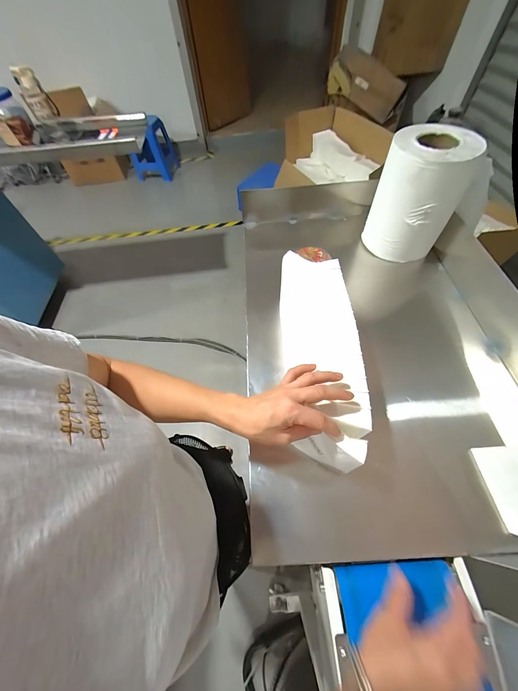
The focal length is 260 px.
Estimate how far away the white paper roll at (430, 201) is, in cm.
61.0
